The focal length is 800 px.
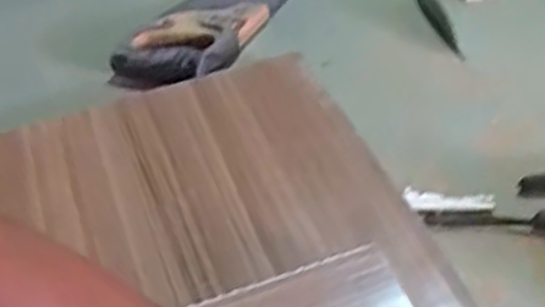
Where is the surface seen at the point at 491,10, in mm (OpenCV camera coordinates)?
(250, -161, 919)

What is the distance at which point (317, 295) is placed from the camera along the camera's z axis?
0.541 meters

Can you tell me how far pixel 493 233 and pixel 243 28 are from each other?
404mm

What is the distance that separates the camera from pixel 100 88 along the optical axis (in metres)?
0.921

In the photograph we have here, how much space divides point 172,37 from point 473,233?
0.452 metres

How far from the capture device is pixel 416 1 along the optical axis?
0.958 metres

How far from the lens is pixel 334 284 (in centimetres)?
54.6

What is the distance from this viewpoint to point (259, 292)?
0.548 metres

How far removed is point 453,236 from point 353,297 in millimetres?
139

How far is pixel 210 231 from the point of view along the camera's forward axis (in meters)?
0.663

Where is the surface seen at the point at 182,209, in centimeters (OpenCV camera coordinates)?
(-7.7, 4.9, 68.7)

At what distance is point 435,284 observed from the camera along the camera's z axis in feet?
1.926

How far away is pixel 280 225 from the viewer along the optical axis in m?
0.661

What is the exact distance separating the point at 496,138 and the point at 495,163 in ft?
0.109

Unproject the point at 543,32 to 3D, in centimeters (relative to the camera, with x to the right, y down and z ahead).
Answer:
(28.6, -12.7, 85.0)

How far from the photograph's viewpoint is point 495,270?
60.4cm
